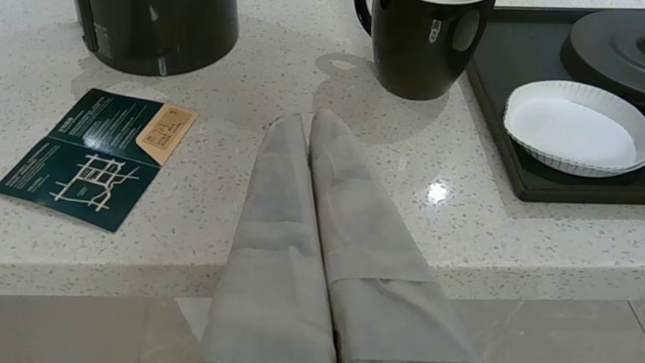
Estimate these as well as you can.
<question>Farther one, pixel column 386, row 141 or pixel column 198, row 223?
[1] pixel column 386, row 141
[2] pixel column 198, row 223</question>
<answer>[1]</answer>
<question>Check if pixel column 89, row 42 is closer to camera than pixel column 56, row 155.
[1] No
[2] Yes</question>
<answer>[1]</answer>
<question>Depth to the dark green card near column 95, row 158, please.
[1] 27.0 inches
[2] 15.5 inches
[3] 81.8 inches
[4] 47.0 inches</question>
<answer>[2]</answer>
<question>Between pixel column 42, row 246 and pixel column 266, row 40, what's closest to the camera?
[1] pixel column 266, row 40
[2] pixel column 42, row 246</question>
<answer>[2]</answer>
